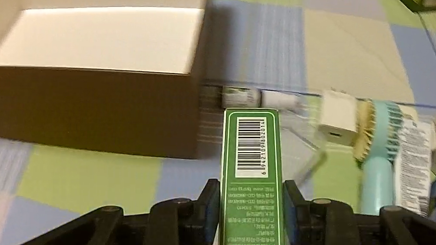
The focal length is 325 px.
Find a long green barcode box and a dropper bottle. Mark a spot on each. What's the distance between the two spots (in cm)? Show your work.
Long green barcode box: pixel (252, 154), depth ≈ 15.0 cm
Dropper bottle: pixel (248, 97), depth ≈ 34.2 cm
Offset across the image ≈ 3.3 cm
Depth offset = 34.2 - 15.0 = 19.2 cm
Straight-line distance = √(offset across the image² + depth offset²) = √(3.3² + 19.2²) = 19.5 cm
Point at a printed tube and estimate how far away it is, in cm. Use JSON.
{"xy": [413, 167], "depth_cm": 29.0}
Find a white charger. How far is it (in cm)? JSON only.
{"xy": [337, 118], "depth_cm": 32.9}
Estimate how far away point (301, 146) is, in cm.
33.3
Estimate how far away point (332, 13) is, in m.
0.488
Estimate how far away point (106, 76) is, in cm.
21.7
